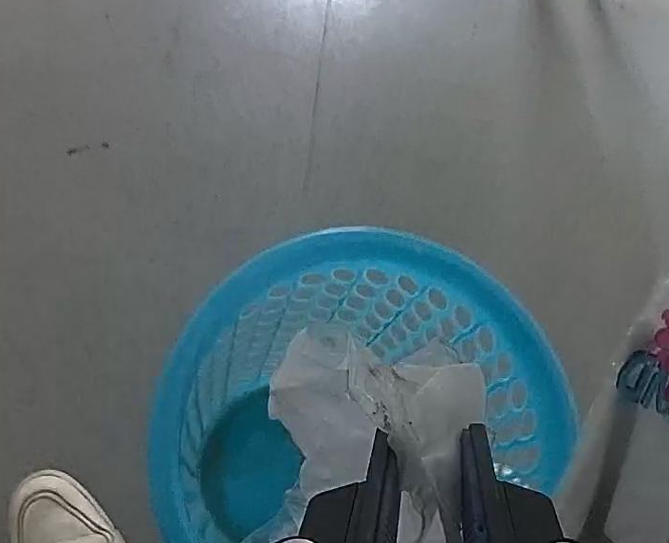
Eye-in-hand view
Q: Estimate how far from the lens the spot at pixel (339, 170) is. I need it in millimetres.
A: 664 mm
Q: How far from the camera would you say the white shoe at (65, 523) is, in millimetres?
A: 395 mm
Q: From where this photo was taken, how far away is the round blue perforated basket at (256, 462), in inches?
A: 19.9 in
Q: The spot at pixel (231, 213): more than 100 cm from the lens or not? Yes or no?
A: no
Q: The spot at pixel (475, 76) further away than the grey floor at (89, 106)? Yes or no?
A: yes
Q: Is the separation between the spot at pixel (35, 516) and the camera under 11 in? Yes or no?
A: no
